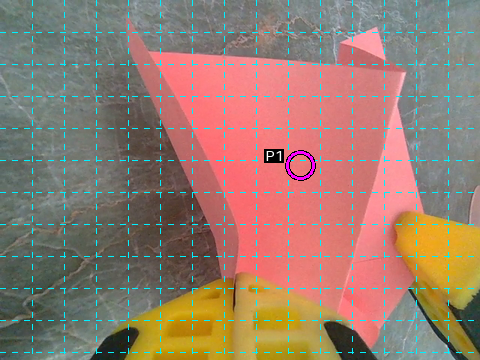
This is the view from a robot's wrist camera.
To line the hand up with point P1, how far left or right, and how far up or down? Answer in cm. right by 2.1 centimeters and up by 3.2 centimeters
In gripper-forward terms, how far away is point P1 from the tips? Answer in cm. 2.6 centimeters
